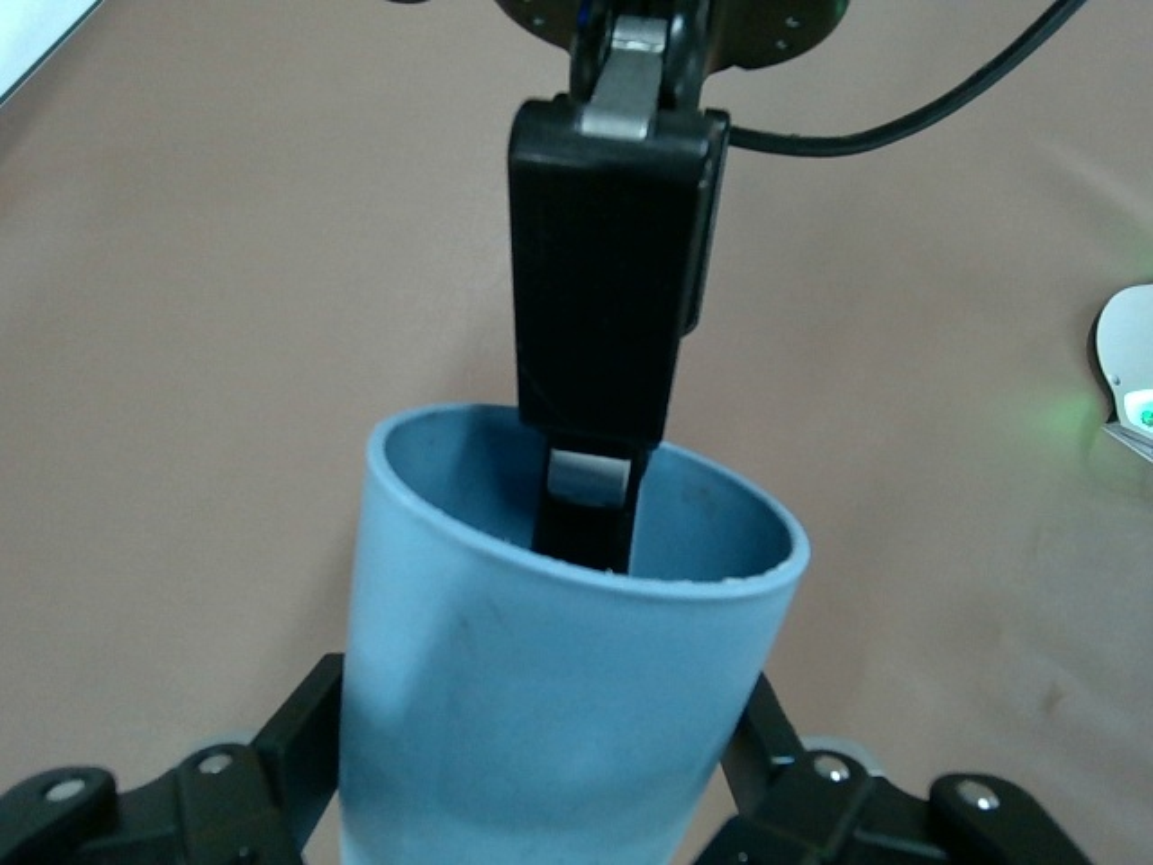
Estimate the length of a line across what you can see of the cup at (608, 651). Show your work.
Physical size ≈ 6.6 cm
Endpoints: (350, 629), (761, 665)
Size in pixels = √((761 - 350)² + (665 - 629)²) = 413 px
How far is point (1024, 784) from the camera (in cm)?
62.9
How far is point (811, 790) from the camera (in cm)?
10.3
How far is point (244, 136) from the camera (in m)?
0.577
